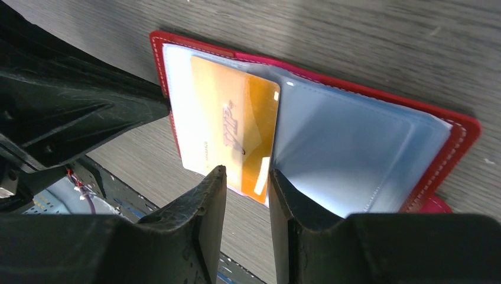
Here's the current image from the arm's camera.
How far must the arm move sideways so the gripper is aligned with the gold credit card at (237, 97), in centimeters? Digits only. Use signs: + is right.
-0.5
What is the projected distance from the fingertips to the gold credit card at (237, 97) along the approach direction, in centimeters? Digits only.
2.2
